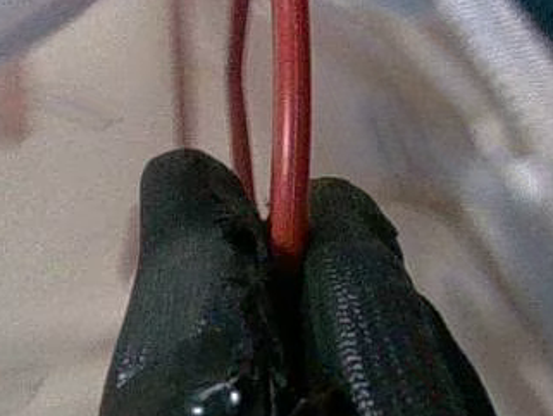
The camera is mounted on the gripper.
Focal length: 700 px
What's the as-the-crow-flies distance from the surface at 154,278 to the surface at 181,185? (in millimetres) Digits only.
15

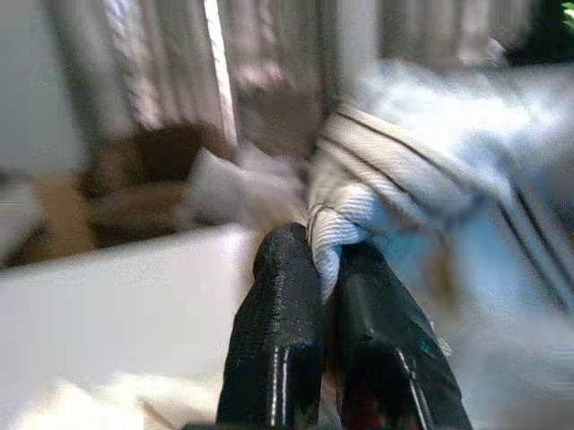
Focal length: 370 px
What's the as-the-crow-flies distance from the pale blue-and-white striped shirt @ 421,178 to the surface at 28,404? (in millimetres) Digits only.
383

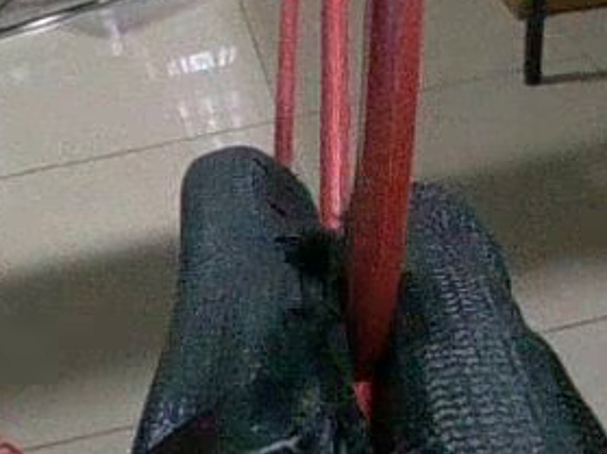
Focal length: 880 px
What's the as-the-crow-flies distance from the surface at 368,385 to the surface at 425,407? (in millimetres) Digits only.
8

